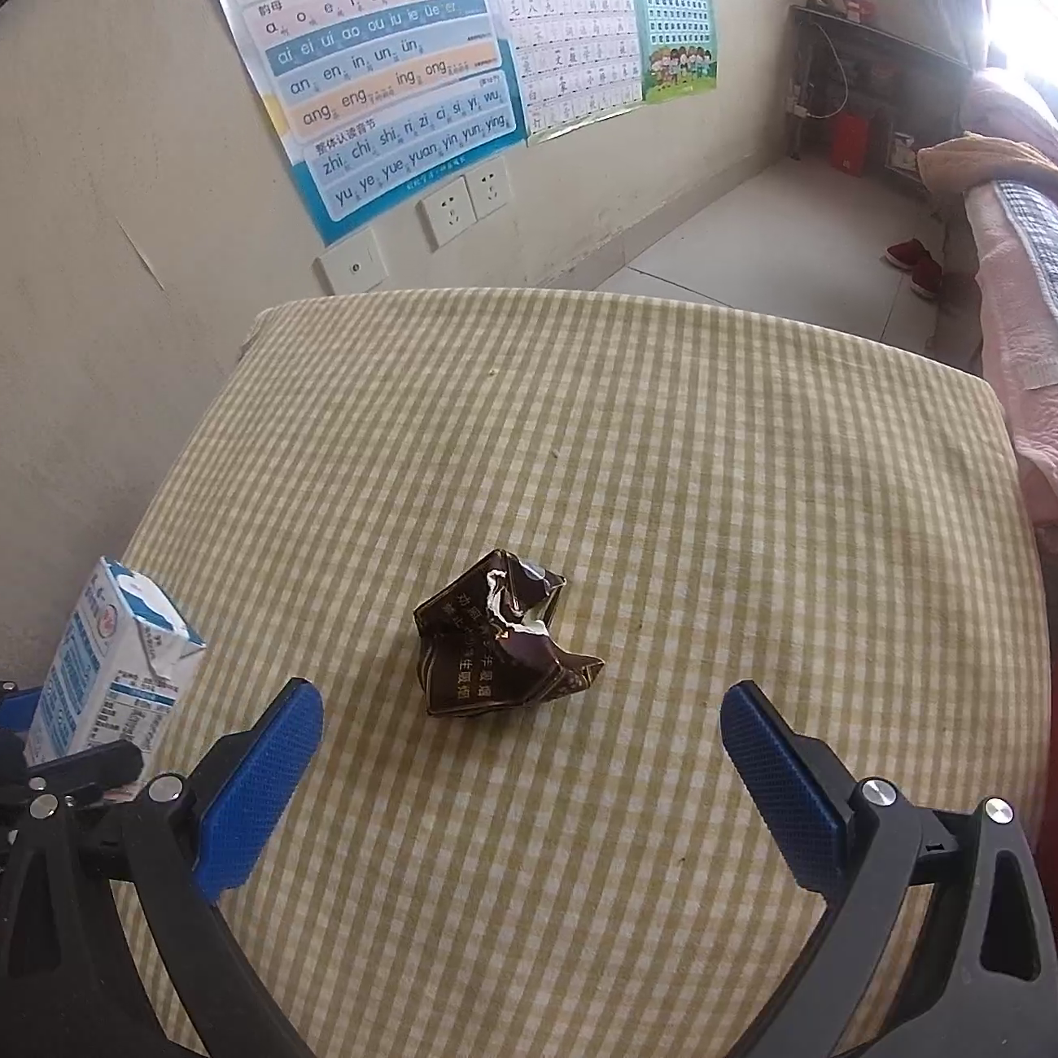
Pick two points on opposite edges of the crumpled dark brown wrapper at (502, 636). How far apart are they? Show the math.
Real size ≈ 5.1 cm
Edges: (482, 558), (520, 707)
Size in pixels = √((520 − 482)² + (707 − 558)²) = 154 px
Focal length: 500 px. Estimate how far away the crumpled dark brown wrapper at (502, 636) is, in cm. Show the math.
Depth = focal length × real size / size in pixels = 500 × 5.1 / 154 = 16.6 cm
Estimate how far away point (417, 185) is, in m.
0.542
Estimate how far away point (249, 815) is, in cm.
7.0
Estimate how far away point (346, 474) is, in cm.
24.8
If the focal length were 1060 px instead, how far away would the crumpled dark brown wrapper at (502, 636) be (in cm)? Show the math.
Depth = focal length × real size / size in pixels = 1060 × 5.1 / 154 = 35.1 cm
